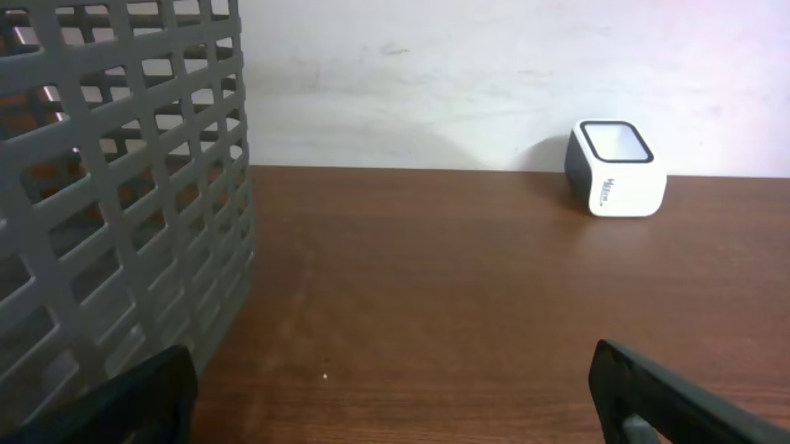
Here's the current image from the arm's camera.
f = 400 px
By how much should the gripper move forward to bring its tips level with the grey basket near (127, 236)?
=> approx. 88 mm
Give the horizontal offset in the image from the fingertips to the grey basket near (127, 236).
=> left 121 mm
